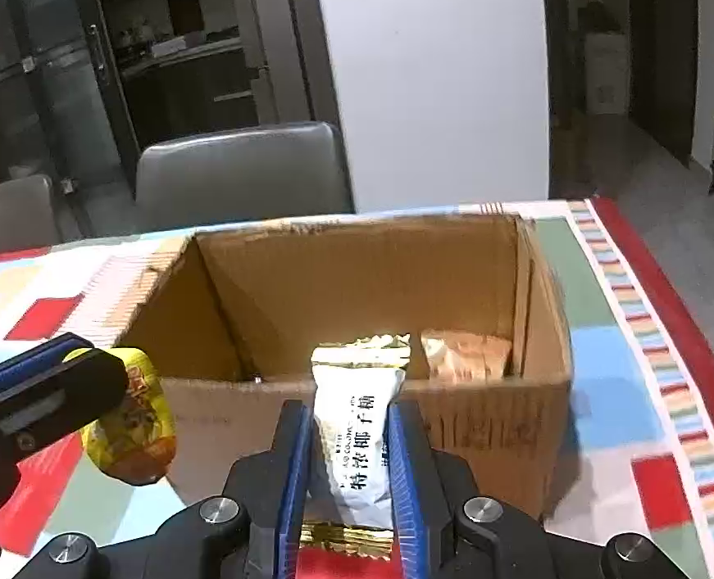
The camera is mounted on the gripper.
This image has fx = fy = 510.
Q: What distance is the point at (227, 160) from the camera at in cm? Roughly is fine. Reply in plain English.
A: The depth is 75 cm.
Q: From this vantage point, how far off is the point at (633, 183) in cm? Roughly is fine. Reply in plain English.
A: Its depth is about 218 cm.
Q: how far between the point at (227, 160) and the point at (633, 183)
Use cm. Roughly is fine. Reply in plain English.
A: Looks like 214 cm.
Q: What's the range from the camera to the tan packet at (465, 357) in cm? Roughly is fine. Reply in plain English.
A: About 34 cm.
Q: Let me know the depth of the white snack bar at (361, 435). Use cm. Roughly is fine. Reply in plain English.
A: 12 cm or so.
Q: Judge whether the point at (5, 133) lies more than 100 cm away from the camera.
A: Yes
